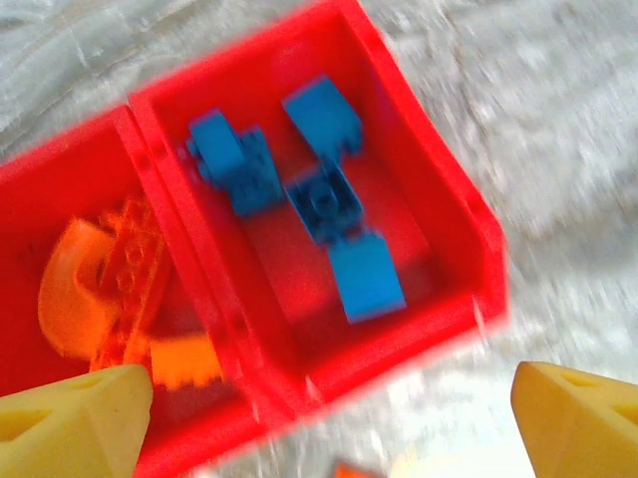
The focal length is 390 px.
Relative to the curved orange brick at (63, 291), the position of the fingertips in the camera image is lower.
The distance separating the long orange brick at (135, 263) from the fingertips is 18 cm.
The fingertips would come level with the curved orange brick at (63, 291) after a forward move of 11 cm.
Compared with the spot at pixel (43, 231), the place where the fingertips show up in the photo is lower.
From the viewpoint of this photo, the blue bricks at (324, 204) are 21 cm away.
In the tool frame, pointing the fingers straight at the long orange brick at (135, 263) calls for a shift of 11 cm left and 4 cm down.
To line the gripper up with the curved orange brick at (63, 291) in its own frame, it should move 15 cm left and 5 cm down.
